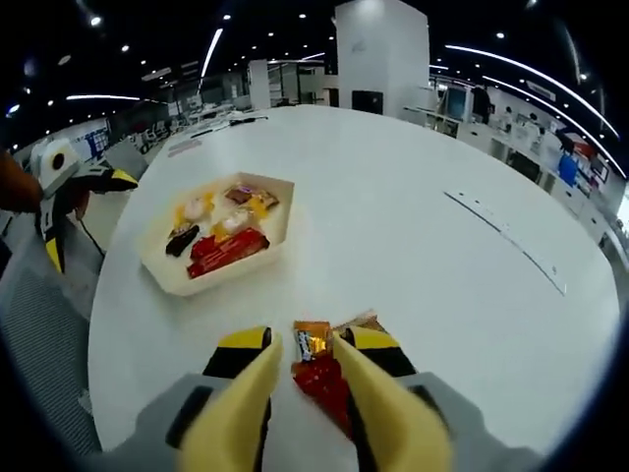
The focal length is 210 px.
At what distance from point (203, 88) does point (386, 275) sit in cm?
692.8

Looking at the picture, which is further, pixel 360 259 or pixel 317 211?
pixel 317 211

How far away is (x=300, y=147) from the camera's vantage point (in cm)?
48.5

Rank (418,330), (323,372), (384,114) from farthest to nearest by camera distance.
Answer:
(384,114)
(418,330)
(323,372)

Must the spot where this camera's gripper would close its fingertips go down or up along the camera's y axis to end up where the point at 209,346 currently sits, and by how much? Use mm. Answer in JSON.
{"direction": "down", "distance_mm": 33}

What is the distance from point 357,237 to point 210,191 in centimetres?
22.9

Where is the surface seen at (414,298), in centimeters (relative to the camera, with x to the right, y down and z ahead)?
(9.3, 5.4, 16.5)

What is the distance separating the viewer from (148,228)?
215 millimetres

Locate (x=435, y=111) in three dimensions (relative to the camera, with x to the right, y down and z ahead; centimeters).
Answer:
(148.3, -151.1, 179.2)

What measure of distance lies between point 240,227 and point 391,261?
16.6cm

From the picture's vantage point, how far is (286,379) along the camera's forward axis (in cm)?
12.1

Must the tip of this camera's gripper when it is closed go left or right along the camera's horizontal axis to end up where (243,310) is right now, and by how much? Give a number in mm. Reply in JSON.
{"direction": "left", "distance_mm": 70}

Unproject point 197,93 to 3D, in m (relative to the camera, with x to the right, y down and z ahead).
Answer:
(-3.398, -4.306, 4.347)

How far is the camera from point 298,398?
0.11m

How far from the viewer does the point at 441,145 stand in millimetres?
559

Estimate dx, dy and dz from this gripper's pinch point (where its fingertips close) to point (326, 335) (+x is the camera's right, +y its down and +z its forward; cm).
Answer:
(0.0, 1.5, 1.0)

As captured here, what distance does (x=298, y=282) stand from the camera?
0.19m

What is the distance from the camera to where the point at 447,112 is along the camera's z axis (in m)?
1.61

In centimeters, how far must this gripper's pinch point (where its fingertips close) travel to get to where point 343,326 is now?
2.7

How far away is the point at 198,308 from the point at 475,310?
26.3cm

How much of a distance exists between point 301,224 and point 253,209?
6.0 centimetres

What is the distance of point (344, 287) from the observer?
180 millimetres

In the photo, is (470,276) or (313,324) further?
(470,276)

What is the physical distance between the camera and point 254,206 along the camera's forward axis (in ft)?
0.79

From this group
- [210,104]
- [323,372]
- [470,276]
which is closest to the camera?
[323,372]

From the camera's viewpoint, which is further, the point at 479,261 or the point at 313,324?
the point at 479,261

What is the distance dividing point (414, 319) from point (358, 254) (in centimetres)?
8.8
